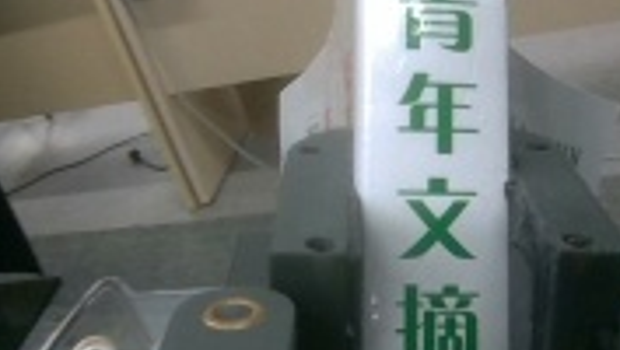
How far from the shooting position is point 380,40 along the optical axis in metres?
0.090

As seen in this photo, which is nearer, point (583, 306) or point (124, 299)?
point (583, 306)

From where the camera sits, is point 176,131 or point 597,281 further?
point 176,131

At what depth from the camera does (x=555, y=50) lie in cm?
208.3

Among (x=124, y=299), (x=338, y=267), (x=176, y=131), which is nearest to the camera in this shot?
(x=338, y=267)

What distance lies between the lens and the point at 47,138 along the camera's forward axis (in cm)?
254.1

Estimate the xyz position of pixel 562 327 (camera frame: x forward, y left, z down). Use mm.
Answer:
(76, -25, 15)

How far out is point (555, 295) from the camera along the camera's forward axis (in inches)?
2.97

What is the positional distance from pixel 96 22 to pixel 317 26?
1.605 feet

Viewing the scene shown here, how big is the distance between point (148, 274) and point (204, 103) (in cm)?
44.0

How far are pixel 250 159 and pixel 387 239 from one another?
1.938 meters

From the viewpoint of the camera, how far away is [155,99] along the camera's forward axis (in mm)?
1760

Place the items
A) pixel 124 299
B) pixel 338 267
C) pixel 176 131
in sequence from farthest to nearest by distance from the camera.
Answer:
pixel 176 131, pixel 124 299, pixel 338 267

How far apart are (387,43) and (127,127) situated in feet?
7.925

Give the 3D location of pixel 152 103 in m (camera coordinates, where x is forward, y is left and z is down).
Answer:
(1.765, 0.359, -0.167)

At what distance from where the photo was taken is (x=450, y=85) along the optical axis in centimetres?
9.0

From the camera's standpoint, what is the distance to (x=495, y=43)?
3.57 inches

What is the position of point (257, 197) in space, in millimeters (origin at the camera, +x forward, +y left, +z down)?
(1886, 126, 54)

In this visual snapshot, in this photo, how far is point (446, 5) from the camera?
0.091 m

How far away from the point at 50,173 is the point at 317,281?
2369 mm

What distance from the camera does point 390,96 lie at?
0.089 metres

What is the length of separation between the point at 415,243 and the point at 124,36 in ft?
5.456

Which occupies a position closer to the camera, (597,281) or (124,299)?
(597,281)
